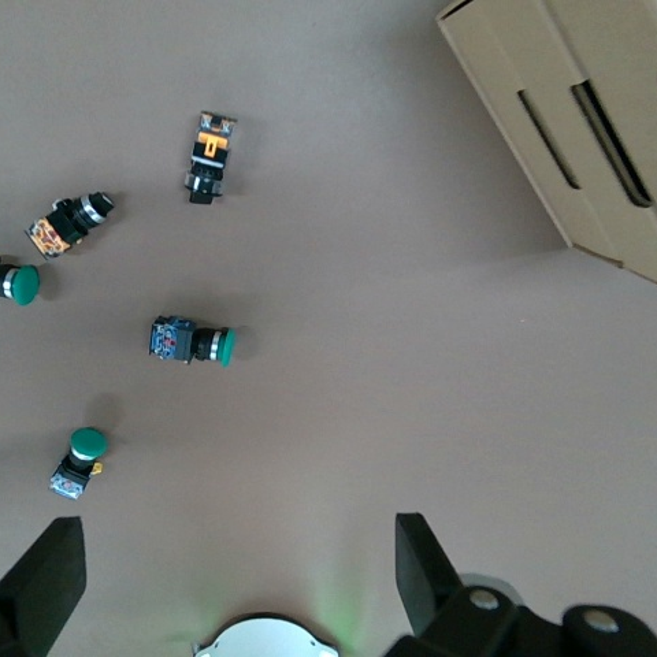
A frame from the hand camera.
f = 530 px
Euclidean distance to the cardboard box at column 601, row 123 from fingertips: 30.8 centimetres.
